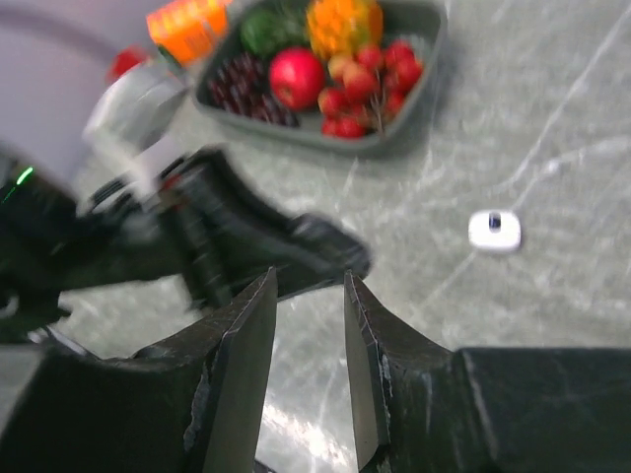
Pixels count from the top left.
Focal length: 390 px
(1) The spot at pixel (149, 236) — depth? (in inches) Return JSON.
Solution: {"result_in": 9.2}
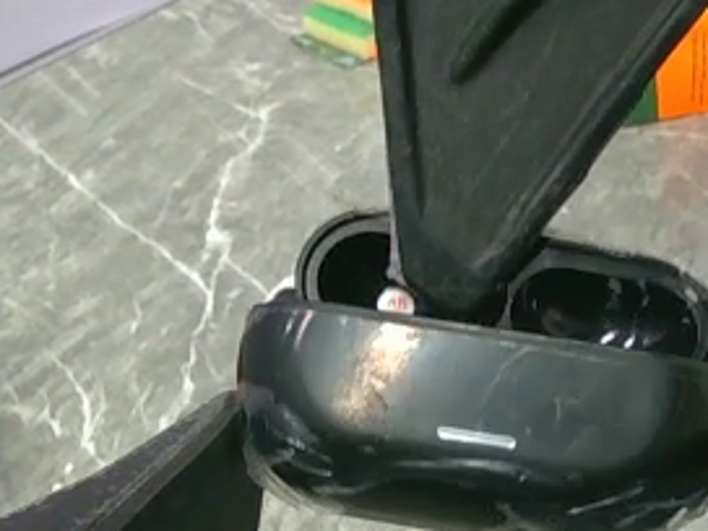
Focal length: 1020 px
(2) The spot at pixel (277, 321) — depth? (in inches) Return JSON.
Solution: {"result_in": 5.3}
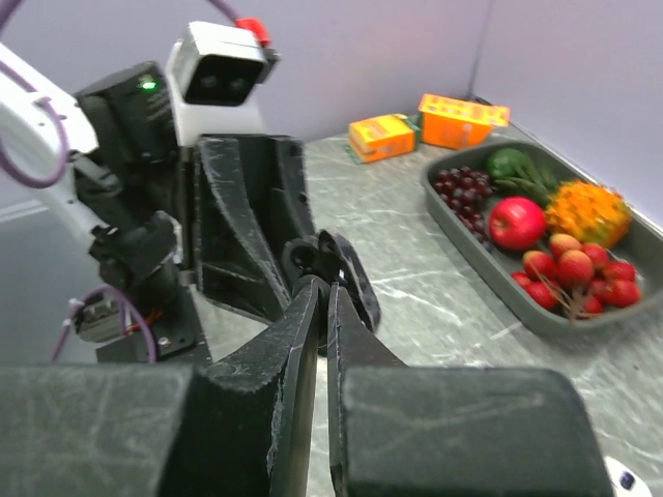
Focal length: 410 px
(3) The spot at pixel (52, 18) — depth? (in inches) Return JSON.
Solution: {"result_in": 20.8}
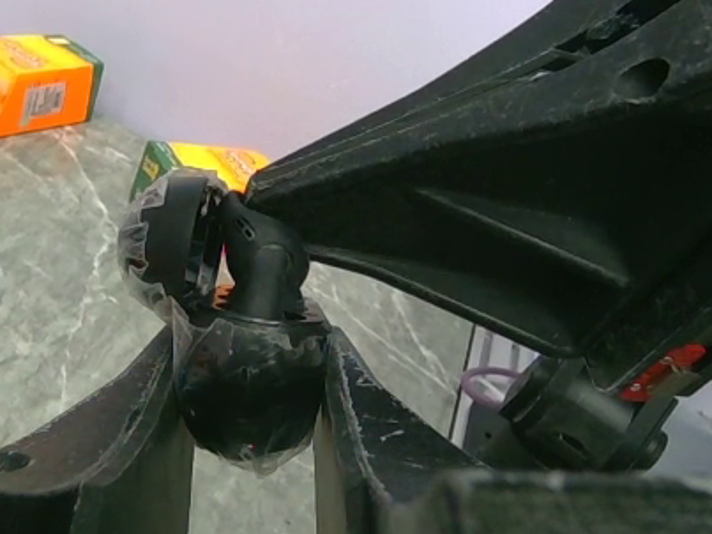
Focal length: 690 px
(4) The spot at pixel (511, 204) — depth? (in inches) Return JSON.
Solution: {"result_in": 5.5}
